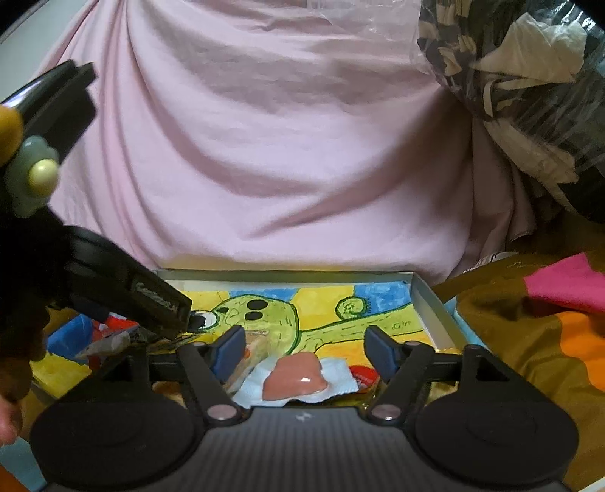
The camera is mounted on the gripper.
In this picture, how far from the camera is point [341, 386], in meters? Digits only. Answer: 0.138
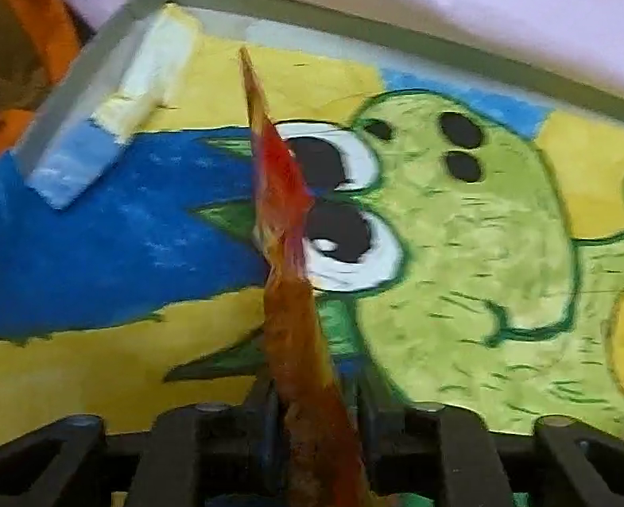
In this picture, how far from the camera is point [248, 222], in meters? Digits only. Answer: 0.224
